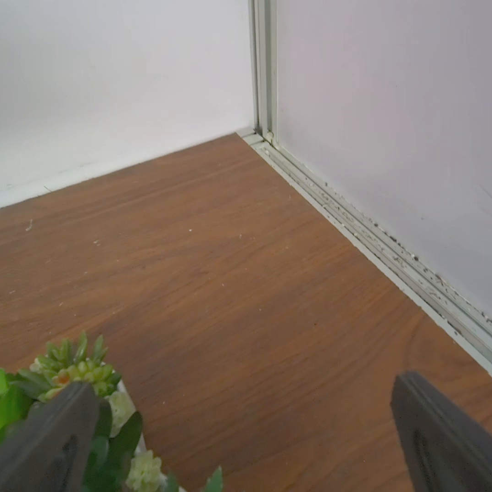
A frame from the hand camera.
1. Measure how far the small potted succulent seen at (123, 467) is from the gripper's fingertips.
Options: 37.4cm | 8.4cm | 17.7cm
8.4cm
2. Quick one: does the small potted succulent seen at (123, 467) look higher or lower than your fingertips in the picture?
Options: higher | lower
lower
